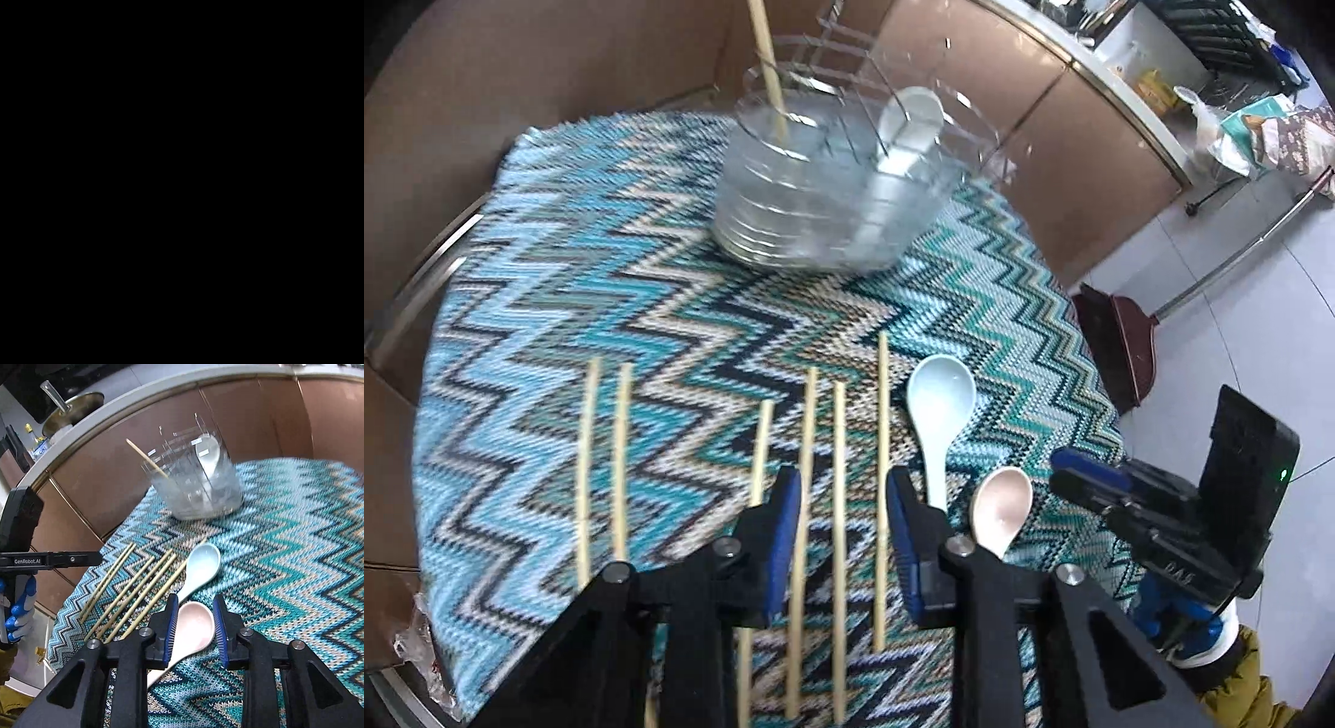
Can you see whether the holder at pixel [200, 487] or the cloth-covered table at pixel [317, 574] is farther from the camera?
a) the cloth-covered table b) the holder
b) the holder
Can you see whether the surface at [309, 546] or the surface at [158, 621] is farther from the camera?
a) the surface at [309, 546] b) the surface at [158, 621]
a) the surface at [309, 546]
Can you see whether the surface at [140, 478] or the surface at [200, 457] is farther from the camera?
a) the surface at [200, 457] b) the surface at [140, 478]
b) the surface at [140, 478]
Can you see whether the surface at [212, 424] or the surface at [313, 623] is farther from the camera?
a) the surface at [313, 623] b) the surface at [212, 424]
b) the surface at [212, 424]
